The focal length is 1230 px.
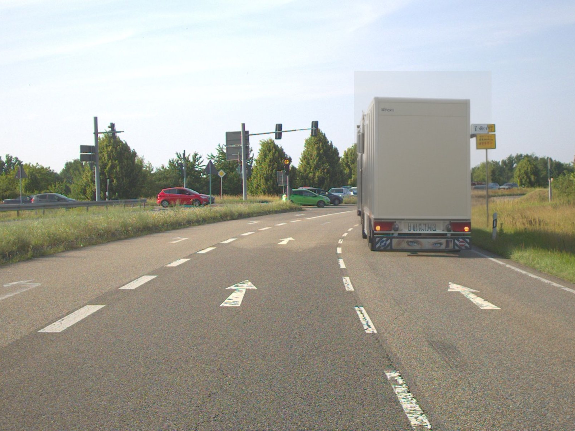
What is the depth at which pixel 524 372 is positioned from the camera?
10646 mm

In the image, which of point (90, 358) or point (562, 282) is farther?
point (562, 282)

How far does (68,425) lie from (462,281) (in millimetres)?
14077

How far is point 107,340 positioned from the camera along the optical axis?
12.7 meters

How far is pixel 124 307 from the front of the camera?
54.3ft

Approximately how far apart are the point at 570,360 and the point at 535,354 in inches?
19.5

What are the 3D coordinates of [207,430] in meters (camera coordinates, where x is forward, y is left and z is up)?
(7.95, 0.52, -1.38)

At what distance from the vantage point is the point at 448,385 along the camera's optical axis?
32.4 ft

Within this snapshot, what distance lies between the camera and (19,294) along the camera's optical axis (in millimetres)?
18373

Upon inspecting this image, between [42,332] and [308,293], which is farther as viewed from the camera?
[308,293]

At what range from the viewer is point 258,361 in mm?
11169

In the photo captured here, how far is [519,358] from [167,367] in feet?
10.9

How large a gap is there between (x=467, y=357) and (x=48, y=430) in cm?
488

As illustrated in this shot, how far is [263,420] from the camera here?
8.27 meters

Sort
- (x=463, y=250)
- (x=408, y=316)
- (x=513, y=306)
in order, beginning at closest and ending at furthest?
(x=408, y=316)
(x=513, y=306)
(x=463, y=250)

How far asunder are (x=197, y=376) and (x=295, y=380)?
819 mm

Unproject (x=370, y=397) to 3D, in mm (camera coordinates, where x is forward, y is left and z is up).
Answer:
(9137, -614, -1343)

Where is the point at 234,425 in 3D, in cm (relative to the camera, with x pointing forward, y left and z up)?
(806, 34, -137)

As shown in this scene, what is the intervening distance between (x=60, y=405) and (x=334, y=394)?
2.05m

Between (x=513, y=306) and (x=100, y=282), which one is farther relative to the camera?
(x=100, y=282)

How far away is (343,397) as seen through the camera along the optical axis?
918 centimetres

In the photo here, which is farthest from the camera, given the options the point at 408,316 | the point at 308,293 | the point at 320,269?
the point at 320,269

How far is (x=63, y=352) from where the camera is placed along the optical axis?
11897 mm
